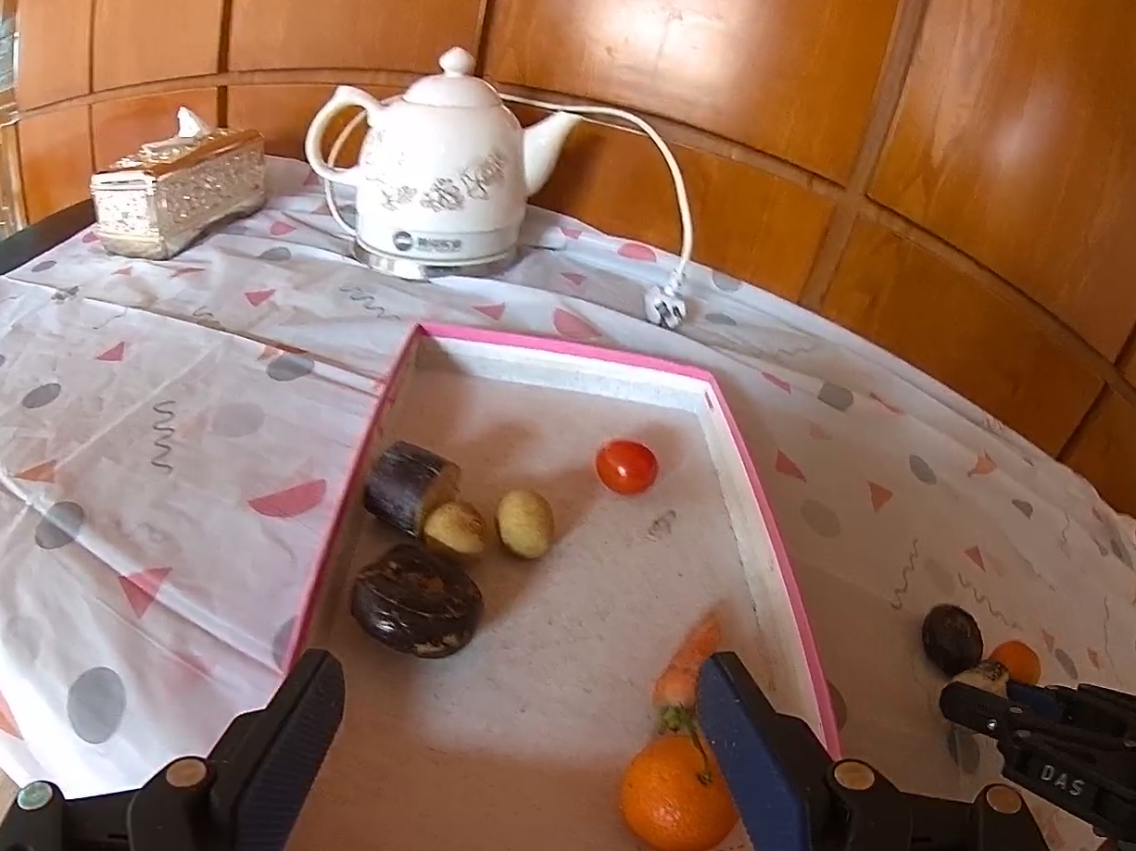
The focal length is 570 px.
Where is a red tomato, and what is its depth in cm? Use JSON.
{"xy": [627, 466], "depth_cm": 27.3}
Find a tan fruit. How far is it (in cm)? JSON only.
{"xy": [524, 520], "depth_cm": 23.5}
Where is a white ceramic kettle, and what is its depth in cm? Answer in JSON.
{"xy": [448, 169], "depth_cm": 38.4}
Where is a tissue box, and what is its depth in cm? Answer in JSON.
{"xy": [164, 194], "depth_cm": 40.2}
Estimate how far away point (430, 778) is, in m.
0.173
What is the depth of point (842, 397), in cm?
39.8
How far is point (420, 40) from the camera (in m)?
0.450
